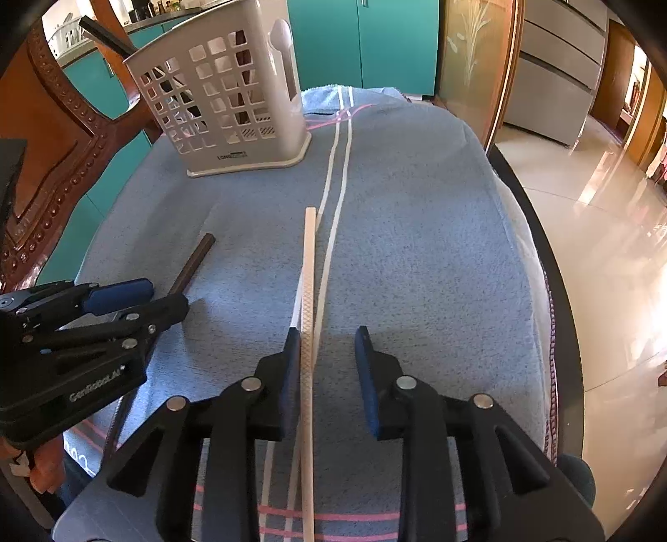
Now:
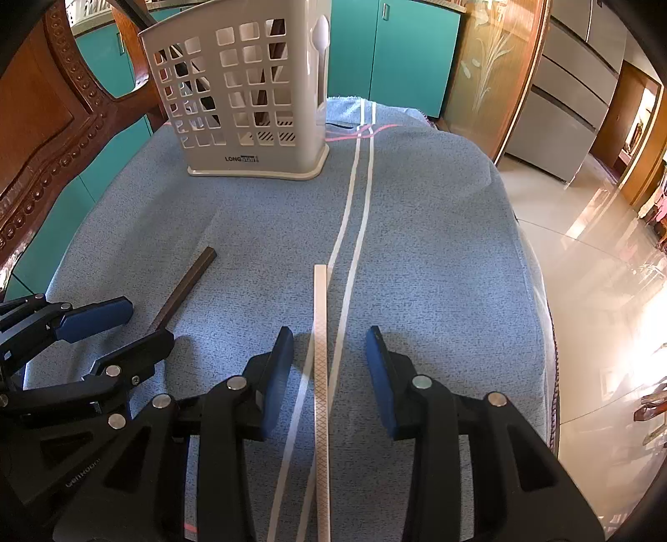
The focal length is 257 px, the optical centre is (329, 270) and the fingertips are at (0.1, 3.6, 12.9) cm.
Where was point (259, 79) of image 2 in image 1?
[234, 84]
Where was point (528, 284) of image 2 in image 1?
[510, 234]
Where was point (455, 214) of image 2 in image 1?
[429, 178]
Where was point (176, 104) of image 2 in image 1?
[168, 117]
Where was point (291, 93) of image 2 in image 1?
[263, 92]
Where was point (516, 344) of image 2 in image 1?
[497, 291]
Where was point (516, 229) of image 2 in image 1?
[495, 184]
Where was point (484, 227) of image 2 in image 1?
[460, 186]
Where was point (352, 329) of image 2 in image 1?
[334, 286]
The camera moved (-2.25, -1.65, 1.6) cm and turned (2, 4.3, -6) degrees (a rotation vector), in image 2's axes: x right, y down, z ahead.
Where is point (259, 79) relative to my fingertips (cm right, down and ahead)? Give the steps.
Same point in image 1: (234, 84)
Lens distortion: too large to triangulate
Estimated depth ~ 13.3 cm
Right of the camera ~ -4.8 cm
Down from the camera ~ -12.9 cm
From the fingertips = (right, down, depth) - fingertips = (-4.8, -12.9, 13.3) - (0.1, 3.6, 12.9) = (-4.9, -16.5, 0.4) cm
Is that point where the fingertips would close? no
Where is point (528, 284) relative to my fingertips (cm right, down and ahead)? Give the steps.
Same point in image 1: (510, 234)
Lens distortion: too large to triangulate
Estimated depth ~ 13.7 cm
Right of the camera ~ 13.6 cm
Down from the camera ~ 0.9 cm
From the fingertips = (right, down, depth) - fingertips = (13.6, 0.9, 13.7) - (0.1, 3.6, 12.9) = (13.5, -2.7, 0.8) cm
Is that point where the fingertips would close? no
